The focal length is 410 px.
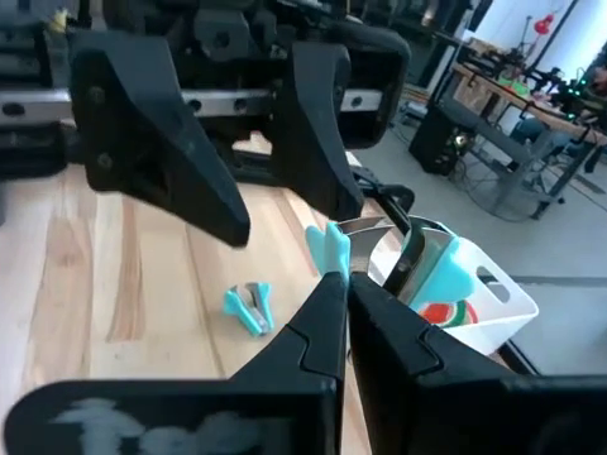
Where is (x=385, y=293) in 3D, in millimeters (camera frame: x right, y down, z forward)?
(18, 15, 90)

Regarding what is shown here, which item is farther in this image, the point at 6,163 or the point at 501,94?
the point at 501,94

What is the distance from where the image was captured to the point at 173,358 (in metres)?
0.354

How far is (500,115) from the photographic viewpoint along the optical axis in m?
3.606

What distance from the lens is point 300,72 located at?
148 millimetres

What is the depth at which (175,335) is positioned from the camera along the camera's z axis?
0.372m

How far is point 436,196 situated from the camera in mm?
3200

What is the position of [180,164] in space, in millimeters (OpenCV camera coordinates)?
(-36, -18, 120)

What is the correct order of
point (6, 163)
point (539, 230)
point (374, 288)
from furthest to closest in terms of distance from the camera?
1. point (539, 230)
2. point (6, 163)
3. point (374, 288)

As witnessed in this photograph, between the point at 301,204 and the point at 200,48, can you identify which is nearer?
the point at 200,48

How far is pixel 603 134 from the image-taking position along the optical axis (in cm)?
328.4

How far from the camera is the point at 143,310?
0.383m

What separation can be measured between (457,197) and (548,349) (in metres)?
1.563

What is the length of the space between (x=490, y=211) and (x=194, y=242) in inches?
129.46

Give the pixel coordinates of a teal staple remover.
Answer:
(426, 258)

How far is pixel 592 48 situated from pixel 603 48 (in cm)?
10.1

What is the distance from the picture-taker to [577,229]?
3678 mm

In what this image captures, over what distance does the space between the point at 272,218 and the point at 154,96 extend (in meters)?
0.462
